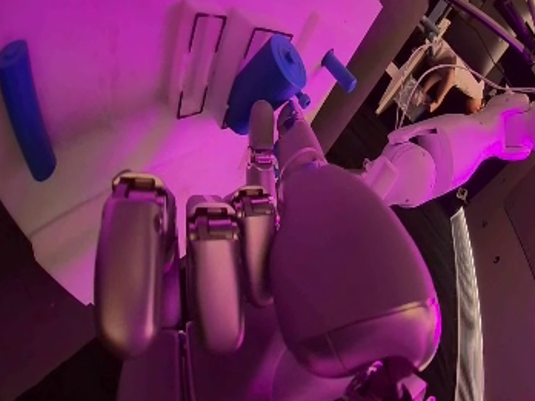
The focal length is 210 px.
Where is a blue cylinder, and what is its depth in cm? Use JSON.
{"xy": [277, 71], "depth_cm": 11.2}
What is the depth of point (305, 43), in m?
0.177
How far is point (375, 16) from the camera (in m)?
0.256
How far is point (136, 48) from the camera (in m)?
0.075
